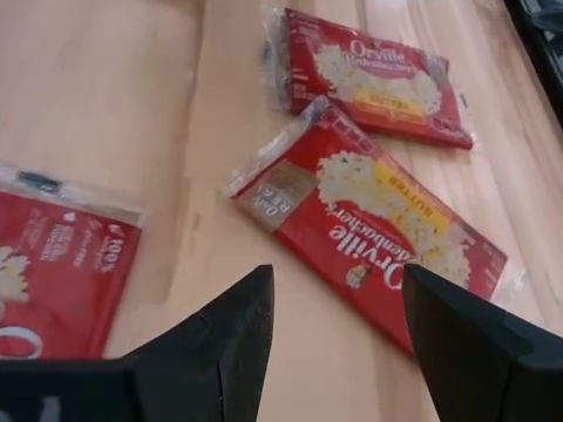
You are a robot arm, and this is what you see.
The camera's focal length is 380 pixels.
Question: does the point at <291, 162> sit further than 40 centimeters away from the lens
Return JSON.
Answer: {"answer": false}

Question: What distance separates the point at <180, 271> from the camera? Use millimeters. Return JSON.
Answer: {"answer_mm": 191}

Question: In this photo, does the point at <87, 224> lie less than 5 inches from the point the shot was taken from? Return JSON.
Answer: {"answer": false}

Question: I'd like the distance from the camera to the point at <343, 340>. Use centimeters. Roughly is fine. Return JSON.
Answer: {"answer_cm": 20}

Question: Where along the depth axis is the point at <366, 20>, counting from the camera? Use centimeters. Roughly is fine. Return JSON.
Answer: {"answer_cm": 36}

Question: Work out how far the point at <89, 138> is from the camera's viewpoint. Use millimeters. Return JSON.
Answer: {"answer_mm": 208}

